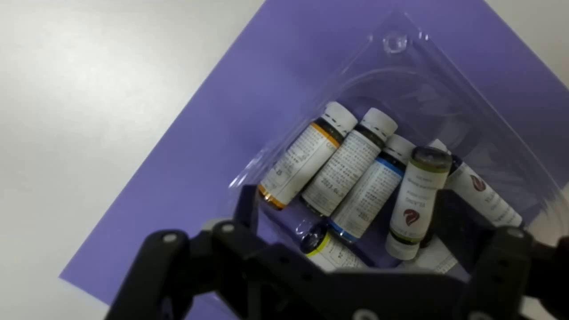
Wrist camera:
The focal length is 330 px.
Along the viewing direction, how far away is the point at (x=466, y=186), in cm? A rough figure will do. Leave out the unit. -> 21
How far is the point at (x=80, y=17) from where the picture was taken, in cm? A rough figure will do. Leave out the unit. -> 20
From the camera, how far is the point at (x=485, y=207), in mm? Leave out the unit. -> 216
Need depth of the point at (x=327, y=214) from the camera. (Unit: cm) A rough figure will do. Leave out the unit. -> 22
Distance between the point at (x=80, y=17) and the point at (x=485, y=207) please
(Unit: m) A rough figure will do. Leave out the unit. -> 0.29
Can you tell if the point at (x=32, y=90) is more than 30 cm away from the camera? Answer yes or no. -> no
